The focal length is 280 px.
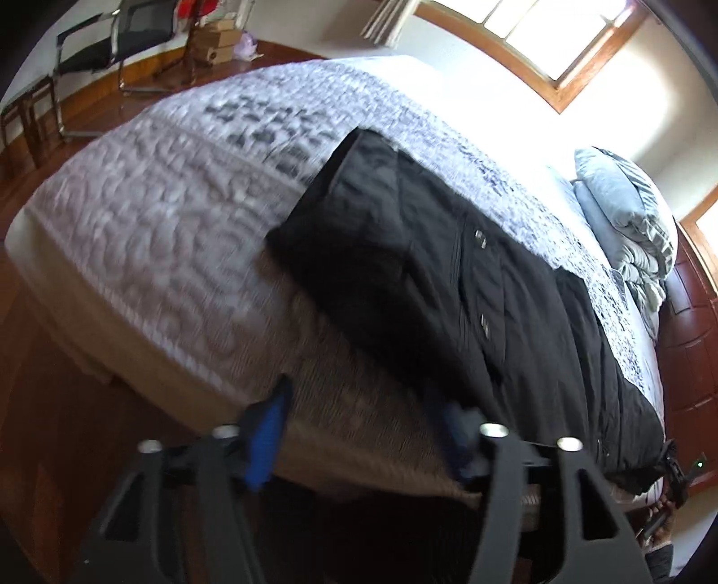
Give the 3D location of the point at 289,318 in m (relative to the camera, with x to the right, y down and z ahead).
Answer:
(-0.044, 0.008, 0.172)

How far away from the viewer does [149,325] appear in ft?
0.435

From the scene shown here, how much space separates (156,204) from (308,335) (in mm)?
160

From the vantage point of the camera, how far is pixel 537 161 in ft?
3.374

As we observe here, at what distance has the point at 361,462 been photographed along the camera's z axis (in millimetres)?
159

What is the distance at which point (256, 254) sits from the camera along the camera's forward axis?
7.09 inches

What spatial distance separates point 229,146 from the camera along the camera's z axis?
8.41 inches

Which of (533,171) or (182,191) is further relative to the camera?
(533,171)

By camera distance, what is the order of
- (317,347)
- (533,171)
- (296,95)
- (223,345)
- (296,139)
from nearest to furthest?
(223,345), (317,347), (296,139), (296,95), (533,171)

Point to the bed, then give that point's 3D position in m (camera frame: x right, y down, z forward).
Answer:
[148,234], at (-0.151, -0.052, 0.151)

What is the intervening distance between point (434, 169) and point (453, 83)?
1.290 m

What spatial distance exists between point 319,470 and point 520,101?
234.8 centimetres

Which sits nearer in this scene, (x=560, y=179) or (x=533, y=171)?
(x=533, y=171)

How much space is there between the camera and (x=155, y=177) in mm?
168

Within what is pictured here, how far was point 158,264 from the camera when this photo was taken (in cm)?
14.7

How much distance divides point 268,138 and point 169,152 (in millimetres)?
105

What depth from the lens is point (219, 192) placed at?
0.191 meters

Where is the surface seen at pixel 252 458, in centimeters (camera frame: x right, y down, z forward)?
(-3.0, 4.4, 6.6)
